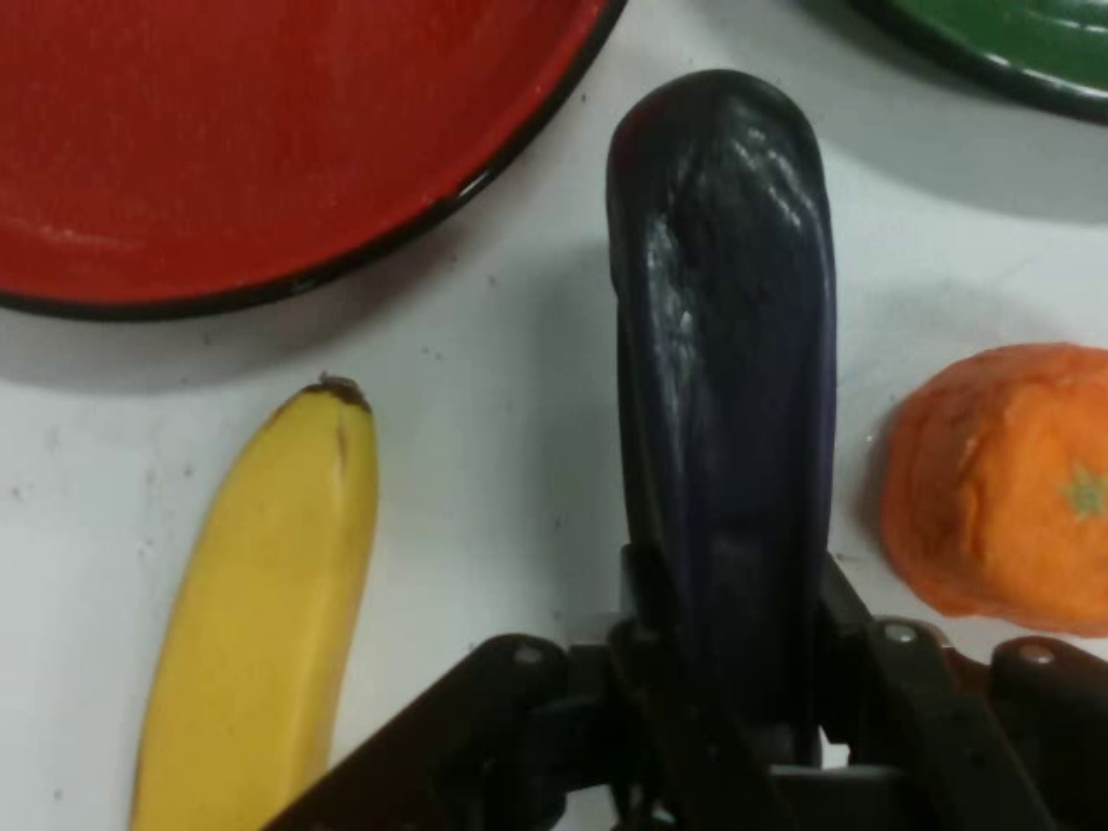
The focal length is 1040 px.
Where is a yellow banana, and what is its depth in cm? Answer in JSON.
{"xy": [258, 624], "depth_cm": 22.6}
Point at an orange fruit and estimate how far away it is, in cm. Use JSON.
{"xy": [1006, 485], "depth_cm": 19.2}
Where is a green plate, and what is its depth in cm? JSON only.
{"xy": [1024, 44], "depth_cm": 22.6}
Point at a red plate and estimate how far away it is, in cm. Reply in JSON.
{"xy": [224, 156], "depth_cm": 25.8}
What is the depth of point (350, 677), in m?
0.251
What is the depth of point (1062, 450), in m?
0.190
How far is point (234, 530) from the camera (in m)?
0.231
